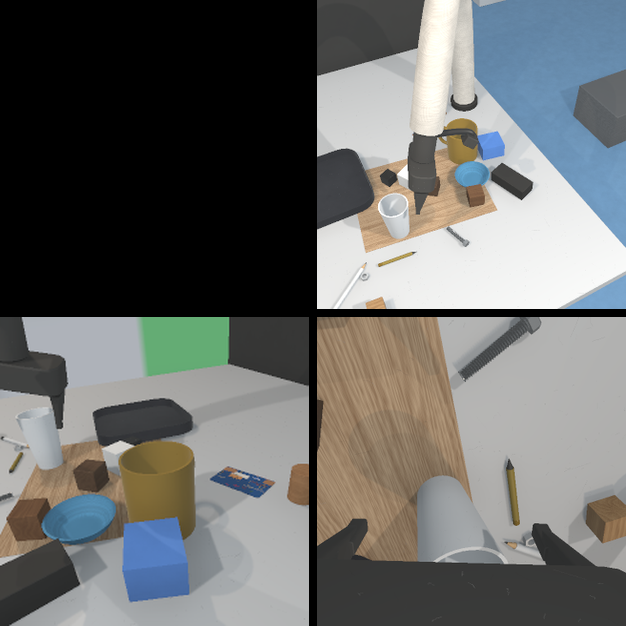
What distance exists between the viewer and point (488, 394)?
0.829ft

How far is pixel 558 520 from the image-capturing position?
14.29 inches

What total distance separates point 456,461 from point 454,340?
104 millimetres

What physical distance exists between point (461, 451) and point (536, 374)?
92mm

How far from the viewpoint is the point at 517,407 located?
26.6 centimetres

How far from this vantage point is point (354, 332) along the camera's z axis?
20.3cm

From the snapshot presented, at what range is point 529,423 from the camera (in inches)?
10.96

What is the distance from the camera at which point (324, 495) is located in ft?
0.86

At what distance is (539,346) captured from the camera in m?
0.24

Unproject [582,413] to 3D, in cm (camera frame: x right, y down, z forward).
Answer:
(10.6, -5.5, 28.8)

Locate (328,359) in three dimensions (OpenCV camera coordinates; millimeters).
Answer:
(-102, -80, 206)

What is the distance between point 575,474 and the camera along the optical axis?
329 mm

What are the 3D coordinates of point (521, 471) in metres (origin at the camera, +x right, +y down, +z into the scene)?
(0.052, 0.000, 0.306)

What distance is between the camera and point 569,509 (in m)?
0.36

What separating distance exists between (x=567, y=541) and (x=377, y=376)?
31.1 cm
